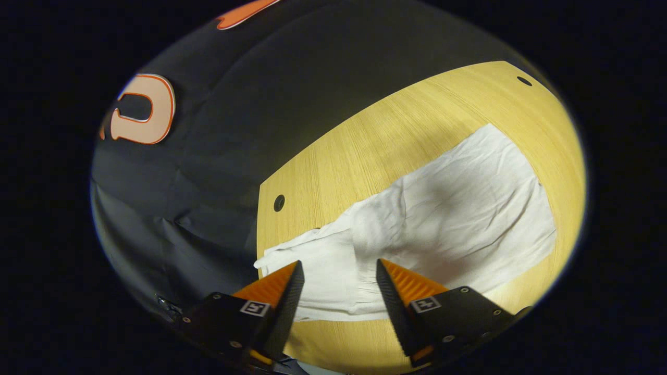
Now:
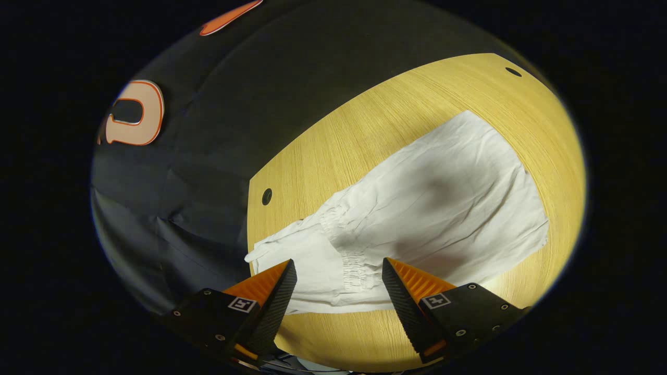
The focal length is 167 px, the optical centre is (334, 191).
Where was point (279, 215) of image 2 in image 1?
[292, 223]
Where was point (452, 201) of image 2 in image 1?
[473, 209]
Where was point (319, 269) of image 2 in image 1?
[335, 278]
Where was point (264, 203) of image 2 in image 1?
[276, 209]
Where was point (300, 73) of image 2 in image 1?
[320, 78]
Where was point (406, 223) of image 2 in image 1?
[429, 234]
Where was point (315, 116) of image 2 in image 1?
[331, 123]
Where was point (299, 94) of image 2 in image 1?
[318, 100]
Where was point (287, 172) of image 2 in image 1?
[302, 178]
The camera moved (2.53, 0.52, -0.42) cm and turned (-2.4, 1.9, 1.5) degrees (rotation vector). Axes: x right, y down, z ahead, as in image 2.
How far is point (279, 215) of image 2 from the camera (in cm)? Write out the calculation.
Same point in image 1: (292, 223)
Lens distortion: small
Corrected for the turn = (292, 223) rotated by (2.4, -1.9, -1.5) degrees = (287, 217)
Shift in x = 287 − 279 = 8 px, too small to triangulate
Estimated depth ≈ 42.7 cm
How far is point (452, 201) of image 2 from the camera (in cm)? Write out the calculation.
Same point in image 1: (473, 209)
Lens distortion: too large to triangulate
Estimated depth ≈ 15.5 cm
